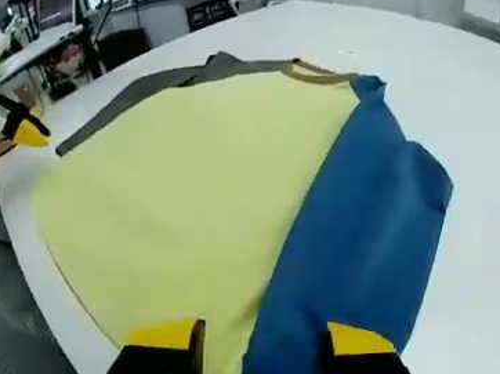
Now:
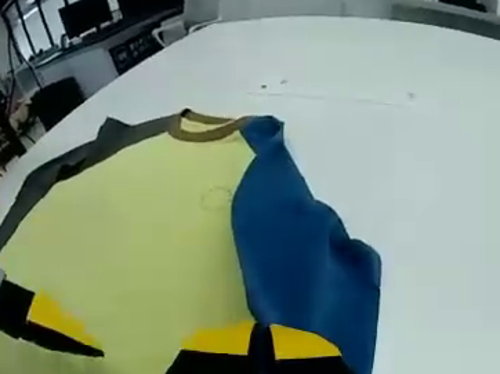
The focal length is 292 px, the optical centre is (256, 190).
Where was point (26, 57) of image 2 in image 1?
[94, 4]
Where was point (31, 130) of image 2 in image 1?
[83, 75]
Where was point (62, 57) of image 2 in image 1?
[136, 8]
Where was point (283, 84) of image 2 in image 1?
[372, 57]
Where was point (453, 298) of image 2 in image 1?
[496, 213]
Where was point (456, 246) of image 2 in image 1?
[498, 183]
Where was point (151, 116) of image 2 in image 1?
[260, 58]
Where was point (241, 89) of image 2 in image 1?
[335, 53]
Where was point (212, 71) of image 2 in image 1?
[307, 36]
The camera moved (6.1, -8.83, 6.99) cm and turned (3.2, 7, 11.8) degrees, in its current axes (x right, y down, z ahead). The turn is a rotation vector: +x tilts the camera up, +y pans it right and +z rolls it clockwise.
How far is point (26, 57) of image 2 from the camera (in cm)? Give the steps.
Same point in image 1: (94, 4)
Lens distortion: too large to triangulate
Depth by eye ≈ 403.0 cm
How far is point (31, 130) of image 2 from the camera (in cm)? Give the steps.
Same point in image 1: (83, 75)
Lens distortion: too large to triangulate
Depth by eye ≈ 265.1 cm
